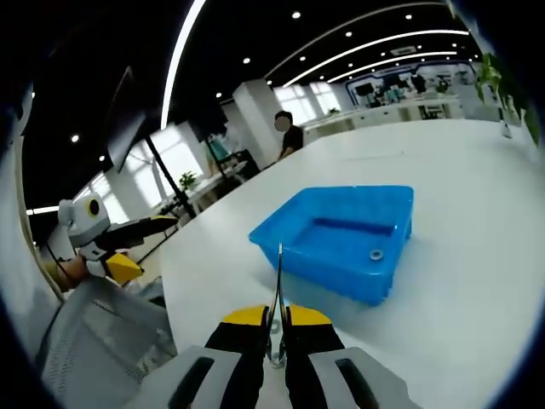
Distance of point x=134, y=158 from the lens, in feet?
10.0 ft

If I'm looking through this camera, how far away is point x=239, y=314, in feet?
0.3 ft

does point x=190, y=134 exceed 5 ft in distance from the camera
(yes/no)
yes

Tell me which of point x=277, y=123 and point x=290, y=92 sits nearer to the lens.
point x=277, y=123

